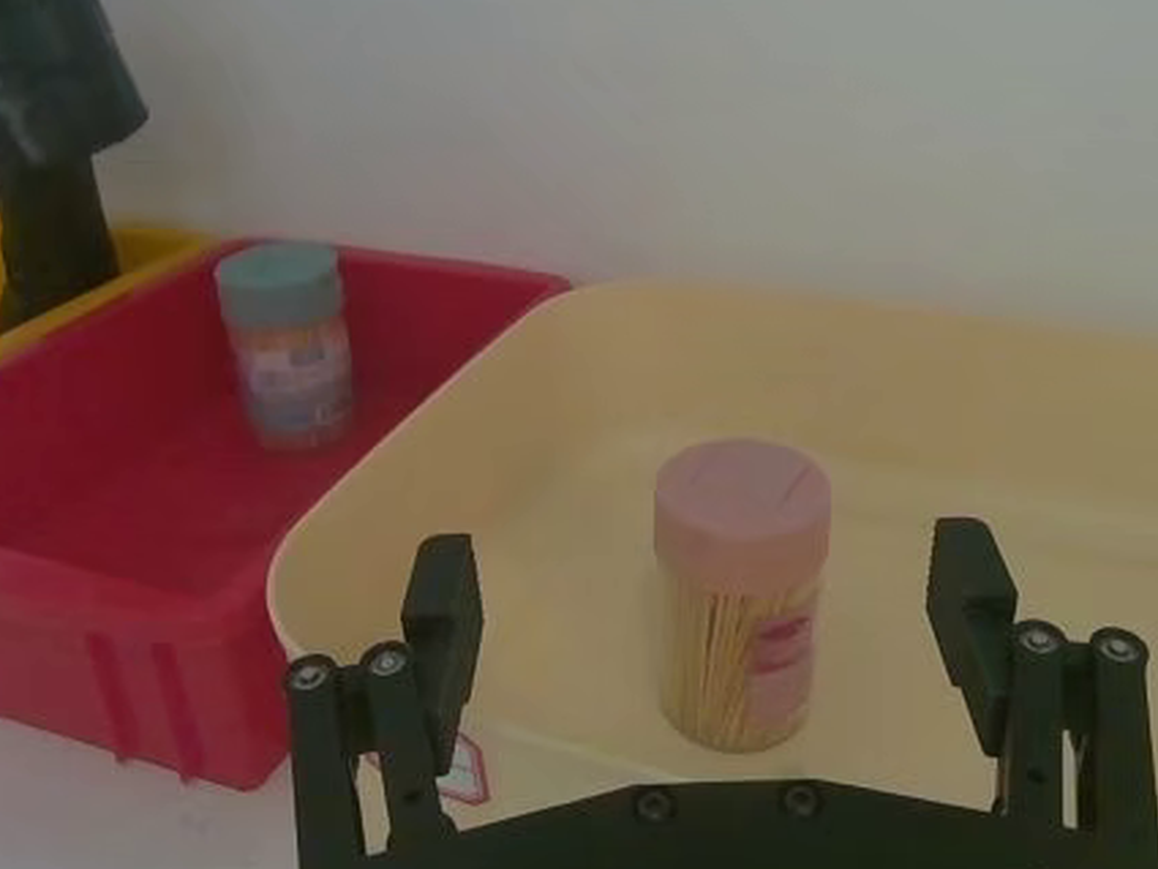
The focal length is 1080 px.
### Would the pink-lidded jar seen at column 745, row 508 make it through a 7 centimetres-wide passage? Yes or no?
yes

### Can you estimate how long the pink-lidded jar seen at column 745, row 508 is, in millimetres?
around 91 millimetres

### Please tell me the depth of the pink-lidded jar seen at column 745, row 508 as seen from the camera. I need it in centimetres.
around 29.4 centimetres

